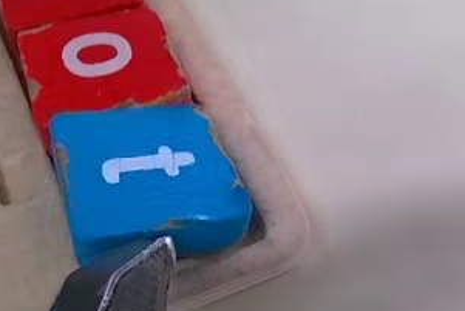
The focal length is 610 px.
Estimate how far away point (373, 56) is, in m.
0.154
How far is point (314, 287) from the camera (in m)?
0.118
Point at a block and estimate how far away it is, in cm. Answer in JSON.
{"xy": [145, 174], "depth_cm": 10.9}
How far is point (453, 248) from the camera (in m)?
0.126
